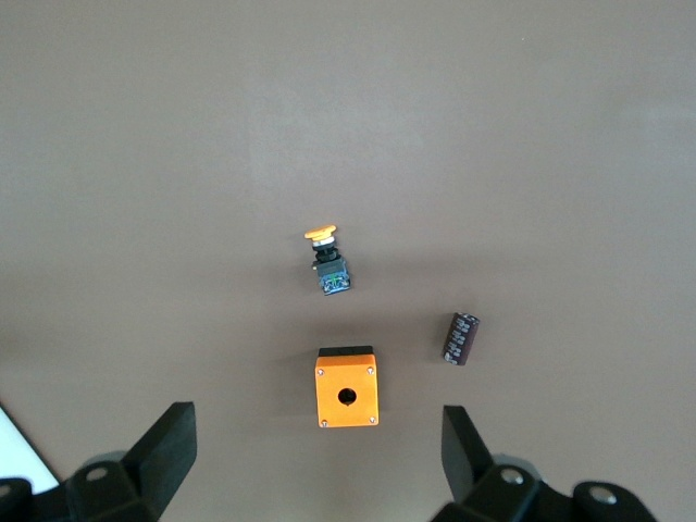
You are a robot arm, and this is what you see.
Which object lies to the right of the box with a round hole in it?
A dark cylinder with pale markings lies to its right.
How far does the camera sit from the dark cylinder at pixel (462, 338)? [millimeters]
Roughly 522 mm
Is the separation between the spot at pixel (313, 297) and the camera under 1100 mm? Write 1 for yes and 0 for no.
1
Judging from the image, how far is the dark cylinder at pixel (462, 338) from the orange-yellow capped button at pixel (327, 262)? [millimeters]
Roughly 192 mm
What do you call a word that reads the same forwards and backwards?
A palindrome
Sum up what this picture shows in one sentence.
A robot gripper's black fingers frame a grey surface holding an orange box, a yellow-capped switch-like part and a small dark cylinder.
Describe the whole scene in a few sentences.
Three small items lie on a plain grey surface: an orange box with a round hole and a black base, a switch-like part with a yellow cap, and a dark cylinder with pale markings. Two black gripper fingers reach in from the bottom corners, and a bright white patch shows at the lower left edge.
